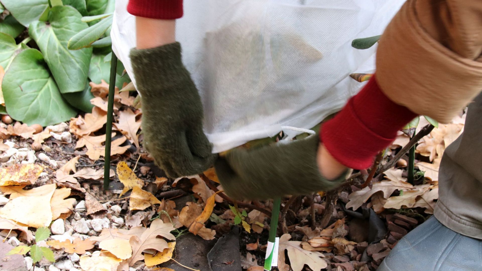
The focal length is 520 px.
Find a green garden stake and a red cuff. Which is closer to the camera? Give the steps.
Green garden stake: pixel (109, 122), depth ≈ 94.0 cm
Red cuff: pixel (364, 126), depth ≈ 57.9 cm
Comparison: 57.9 < 94.0
Answer: red cuff
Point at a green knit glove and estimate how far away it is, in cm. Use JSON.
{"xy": [170, 112], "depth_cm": 68.8}
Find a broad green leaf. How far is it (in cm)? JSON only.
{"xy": [58, 50], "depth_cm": 120.3}
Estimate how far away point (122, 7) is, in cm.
80.7
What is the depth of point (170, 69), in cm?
68.7
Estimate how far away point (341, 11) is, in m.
0.735
